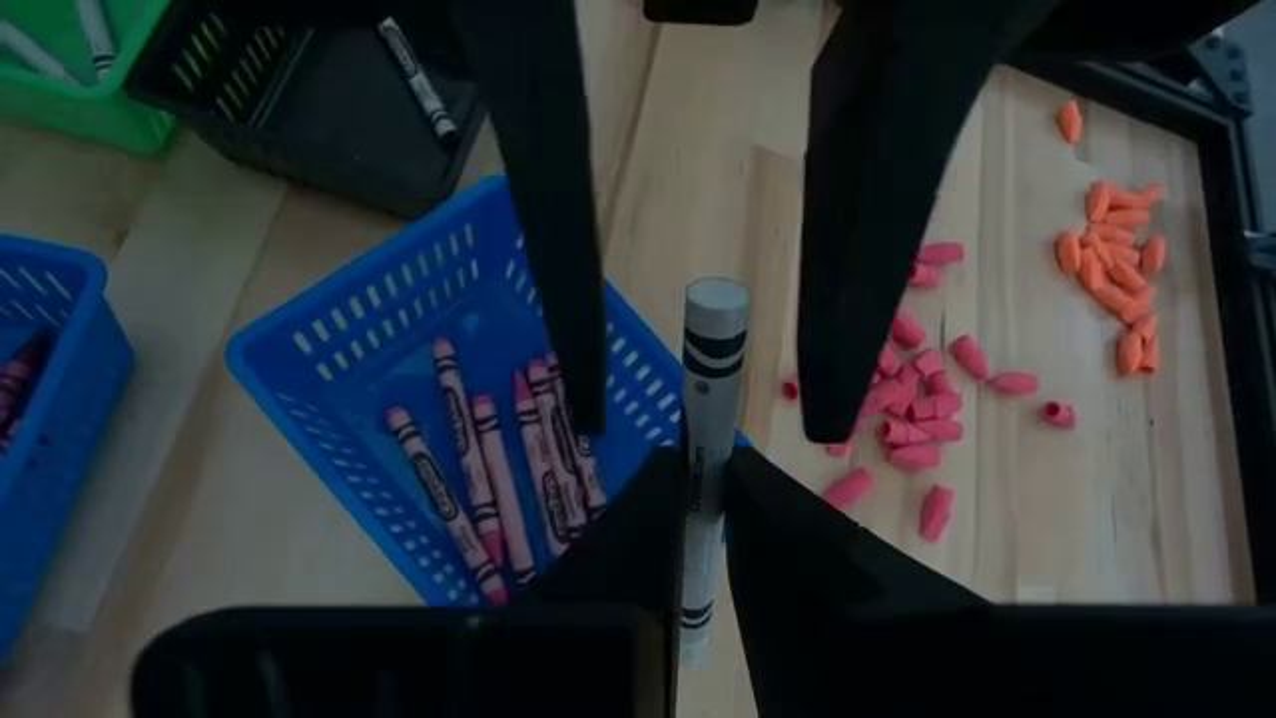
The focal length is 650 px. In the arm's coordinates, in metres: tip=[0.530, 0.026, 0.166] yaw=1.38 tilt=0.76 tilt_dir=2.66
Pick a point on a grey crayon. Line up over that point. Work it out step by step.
Grey crayon: at (712, 369)
Spot straight below the gripper: (706, 472)
Offset right in the picture ≈ -0.008 m
Offset up in the picture ≈ 0.010 m
Picture right, in the arm's axes = (cos(yaw), sin(yaw)) = (cos(1.38), sin(1.38)) = (0.190, 0.982)
Picture up, in the arm's axes = (-sin(yaw), cos(yaw)) = (-0.982, 0.190)
Move = offset right * picture right + offset up * picture up = -0.008 * (0.190, 0.982) + 0.010 * (-0.982, 0.190) = (-0.011, -0.006) m
New position = tip + move = (0.530, 0.026) + (-0.011, -0.006) = (0.519, 0.020) m
Length of the move = sqrt((-0.011)^2 + (-0.006)^2) = 0.013 m
Lined up to begin with (within 0.02 m)? 0.013 < 0.02, so yes
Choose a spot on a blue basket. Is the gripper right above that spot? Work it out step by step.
Blue basket: at (321, 348)
Spot straight below the gripper: (706, 472)
Offset right in the picture ≈ -0.094 m
Offset up in the picture ≈ 0.063 m
Picture right, in the arm's axes = (cos(yaw), sin(yaw)) = (cos(1.38), sin(1.38)) = (0.190, 0.982)
Picture up, in the arm's axes = (-sin(yaw), cos(yaw)) = (-0.982, 0.190)
Move = offset right * picture right + offset up * picture up = -0.094 * (0.190, 0.982) + 0.063 * (-0.982, 0.190) = (-0.080, -0.080) m
New position = tip + move = (0.530, 0.026) + (-0.080, -0.080) = (0.450, -0.054) m
Length of the move = sqrt((-0.080)^2 + (-0.080)^2) = 0.113 m
Lined up (within 0.02 m)? 0.113 >= 0.02, so no
